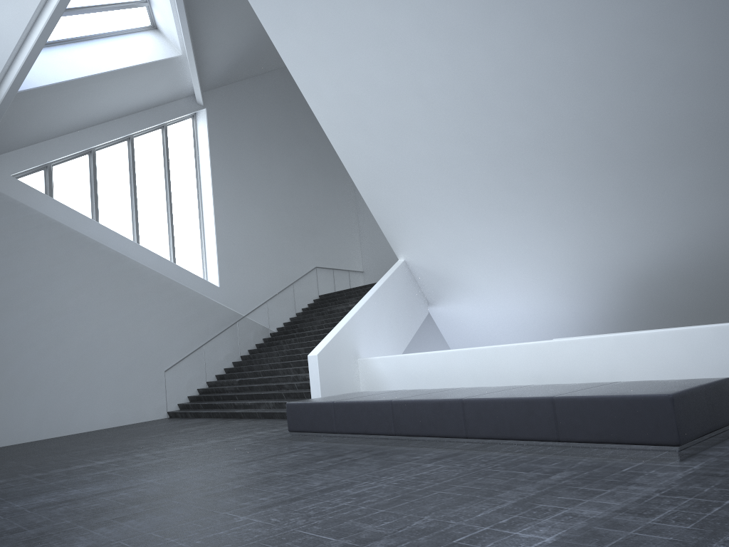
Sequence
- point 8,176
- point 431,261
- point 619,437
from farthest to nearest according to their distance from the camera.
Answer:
point 431,261 > point 8,176 > point 619,437

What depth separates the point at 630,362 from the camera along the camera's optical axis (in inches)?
373

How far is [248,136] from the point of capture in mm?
22065

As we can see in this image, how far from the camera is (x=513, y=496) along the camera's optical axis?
477 centimetres

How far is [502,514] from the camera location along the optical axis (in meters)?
4.30

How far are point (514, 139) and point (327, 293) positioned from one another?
1409 cm

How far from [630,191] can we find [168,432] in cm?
999

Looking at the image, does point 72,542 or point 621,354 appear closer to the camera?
point 72,542

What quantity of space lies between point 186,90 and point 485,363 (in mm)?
13220

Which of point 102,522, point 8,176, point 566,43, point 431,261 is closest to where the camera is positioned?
point 102,522

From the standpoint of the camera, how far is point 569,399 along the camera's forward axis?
239 inches

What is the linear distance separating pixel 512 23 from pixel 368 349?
26.0 ft

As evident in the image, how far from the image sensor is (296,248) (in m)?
23.4

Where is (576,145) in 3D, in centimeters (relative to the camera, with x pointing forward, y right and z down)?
(1082, 363, -219)

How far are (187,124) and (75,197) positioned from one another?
511cm

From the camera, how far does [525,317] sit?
1677 cm

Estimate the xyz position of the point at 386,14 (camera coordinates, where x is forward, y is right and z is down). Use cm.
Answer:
(1076, 37, -441)

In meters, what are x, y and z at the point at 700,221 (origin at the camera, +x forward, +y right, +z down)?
(10.69, 5.70, -0.87)

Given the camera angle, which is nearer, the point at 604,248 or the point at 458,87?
the point at 458,87

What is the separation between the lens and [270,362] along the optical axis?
59.8 ft

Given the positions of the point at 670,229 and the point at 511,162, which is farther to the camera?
the point at 511,162

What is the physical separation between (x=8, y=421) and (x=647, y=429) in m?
13.3

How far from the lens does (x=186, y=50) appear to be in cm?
1677
